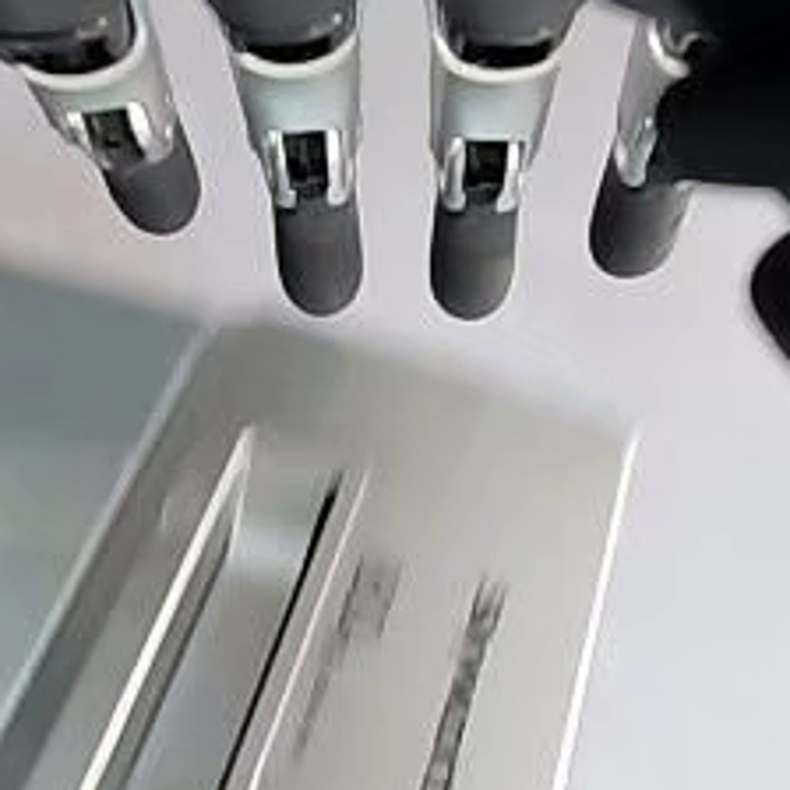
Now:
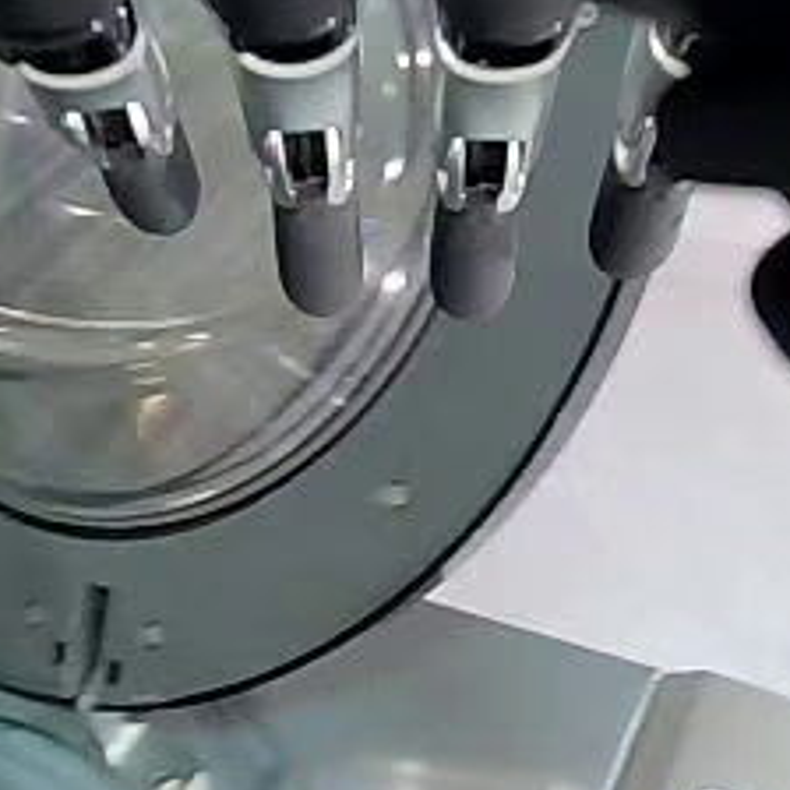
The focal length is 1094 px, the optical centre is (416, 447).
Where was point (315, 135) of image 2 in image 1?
on the gripper
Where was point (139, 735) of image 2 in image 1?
out of view
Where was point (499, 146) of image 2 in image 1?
on the gripper
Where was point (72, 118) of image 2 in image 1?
on the gripper
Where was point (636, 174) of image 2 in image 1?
on the gripper
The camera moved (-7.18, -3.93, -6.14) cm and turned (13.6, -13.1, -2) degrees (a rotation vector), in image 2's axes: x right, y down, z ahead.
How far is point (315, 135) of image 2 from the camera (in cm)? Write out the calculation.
Same point in image 1: it moves with the camera, so can't triangulate
Depth by eye ≈ 14.3 cm
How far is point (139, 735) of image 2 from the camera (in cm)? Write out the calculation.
Same point in image 1: out of view, so can't triangulate
Depth by eye ≈ 40.0 cm
